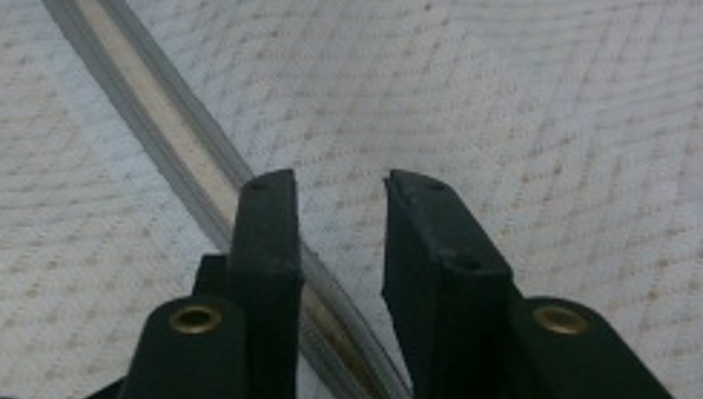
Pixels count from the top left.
measured distance pixel (268,345) to the zipper near (110,24): 12.0 centimetres
measured depth of the zipper near (110,24): 16.0 centimetres
camera depth of pixel (560,70): 16.4 centimetres
